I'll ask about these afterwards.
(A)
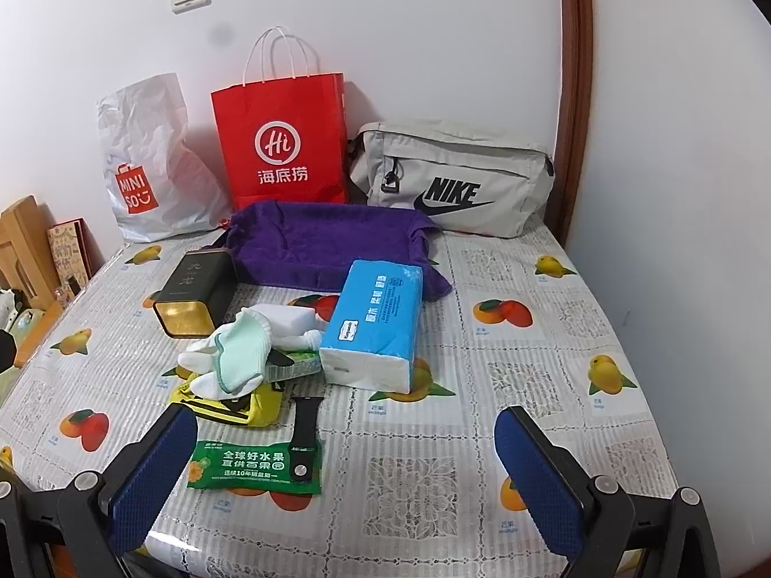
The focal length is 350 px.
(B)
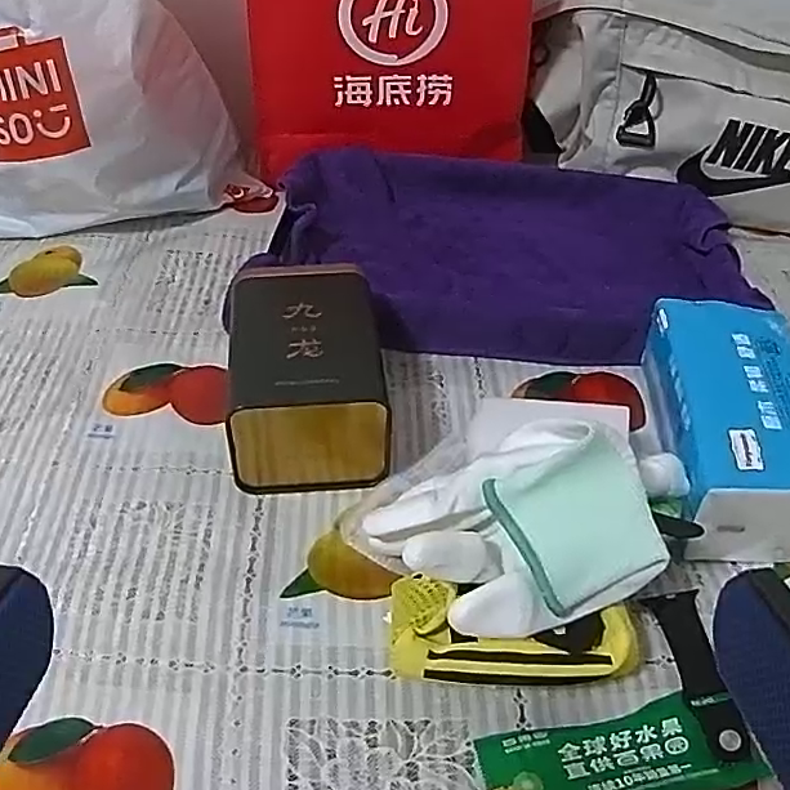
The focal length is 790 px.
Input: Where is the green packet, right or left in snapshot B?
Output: Right
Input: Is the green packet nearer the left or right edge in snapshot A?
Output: Left
